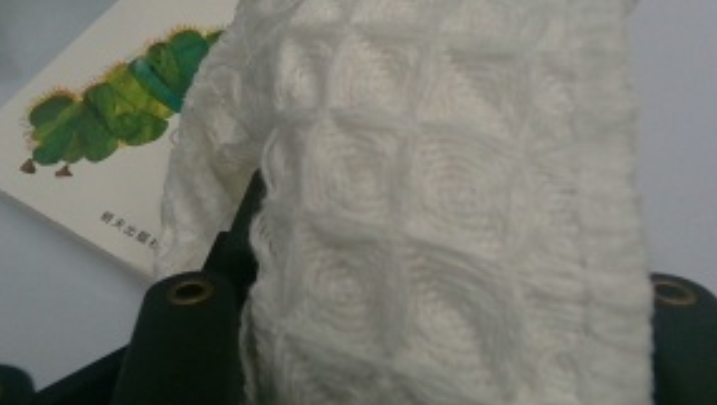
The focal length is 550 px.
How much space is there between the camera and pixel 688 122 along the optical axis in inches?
9.43

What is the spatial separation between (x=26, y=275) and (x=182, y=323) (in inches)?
6.49

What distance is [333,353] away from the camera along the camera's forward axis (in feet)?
0.22

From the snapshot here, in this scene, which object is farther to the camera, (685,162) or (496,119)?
(685,162)

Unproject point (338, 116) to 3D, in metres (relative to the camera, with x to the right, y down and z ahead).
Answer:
(-0.003, -0.011, 0.072)

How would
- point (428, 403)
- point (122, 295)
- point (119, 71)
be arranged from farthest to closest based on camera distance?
point (119, 71) > point (122, 295) > point (428, 403)

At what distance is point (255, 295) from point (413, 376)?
24 millimetres

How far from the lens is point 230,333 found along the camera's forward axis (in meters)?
0.07

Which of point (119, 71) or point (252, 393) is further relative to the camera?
point (119, 71)

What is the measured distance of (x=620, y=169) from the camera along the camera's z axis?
0.227 ft

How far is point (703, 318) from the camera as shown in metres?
0.07

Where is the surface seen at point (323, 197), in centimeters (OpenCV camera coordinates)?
(-0.5, -0.1, 7.0)

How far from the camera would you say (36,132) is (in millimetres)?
211

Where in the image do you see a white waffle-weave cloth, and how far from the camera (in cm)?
(444, 207), 6.7 cm

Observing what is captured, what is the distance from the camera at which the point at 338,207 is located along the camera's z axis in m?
0.07

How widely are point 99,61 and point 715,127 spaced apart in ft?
0.88

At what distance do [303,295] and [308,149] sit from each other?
0.02 meters

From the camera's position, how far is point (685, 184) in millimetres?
223
